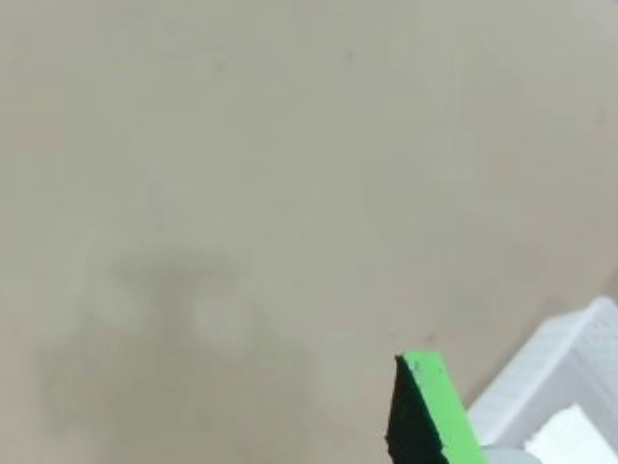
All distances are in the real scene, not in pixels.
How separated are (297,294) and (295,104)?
12.2 cm

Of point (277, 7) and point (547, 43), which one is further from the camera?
point (547, 43)

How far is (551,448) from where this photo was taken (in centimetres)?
48.4

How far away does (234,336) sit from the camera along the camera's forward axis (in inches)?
17.95

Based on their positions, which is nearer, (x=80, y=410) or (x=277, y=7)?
(x=80, y=410)

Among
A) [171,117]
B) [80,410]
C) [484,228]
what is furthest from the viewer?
[484,228]

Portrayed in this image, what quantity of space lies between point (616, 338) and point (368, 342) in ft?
0.522

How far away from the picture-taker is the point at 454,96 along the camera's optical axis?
0.501 meters

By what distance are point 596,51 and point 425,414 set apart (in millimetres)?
485

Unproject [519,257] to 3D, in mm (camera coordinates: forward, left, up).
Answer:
(497, -145, -19)

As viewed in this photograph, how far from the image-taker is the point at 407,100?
0.494 metres

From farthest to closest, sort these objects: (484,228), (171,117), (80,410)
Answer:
(484,228), (171,117), (80,410)

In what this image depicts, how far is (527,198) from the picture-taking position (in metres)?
0.503

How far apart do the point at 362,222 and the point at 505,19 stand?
0.188m

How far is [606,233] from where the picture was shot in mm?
512

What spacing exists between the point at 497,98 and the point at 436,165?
0.070m

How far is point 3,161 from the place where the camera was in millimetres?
440

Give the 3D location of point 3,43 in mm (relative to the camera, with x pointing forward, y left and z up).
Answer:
(448, 200, 123)

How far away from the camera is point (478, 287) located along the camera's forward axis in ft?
1.604

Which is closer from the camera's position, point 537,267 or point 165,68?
point 165,68

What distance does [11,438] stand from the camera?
42.3cm

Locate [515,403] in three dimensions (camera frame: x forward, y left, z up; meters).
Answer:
(0.416, -0.122, -0.100)

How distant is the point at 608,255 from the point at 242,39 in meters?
0.302
